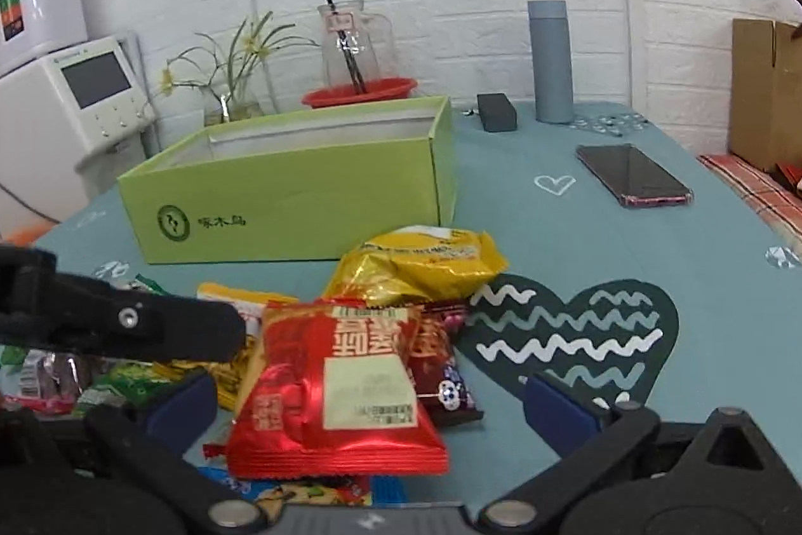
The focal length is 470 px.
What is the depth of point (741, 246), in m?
0.294
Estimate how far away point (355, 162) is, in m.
0.324
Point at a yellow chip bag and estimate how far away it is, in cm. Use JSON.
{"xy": [423, 260], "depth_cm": 27.2}
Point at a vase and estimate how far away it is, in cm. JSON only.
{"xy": [239, 94], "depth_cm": 76.1}
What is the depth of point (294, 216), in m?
0.358
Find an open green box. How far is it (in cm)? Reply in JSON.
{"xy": [296, 213], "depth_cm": 35.6}
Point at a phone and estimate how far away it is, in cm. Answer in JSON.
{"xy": [634, 175], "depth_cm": 42.2}
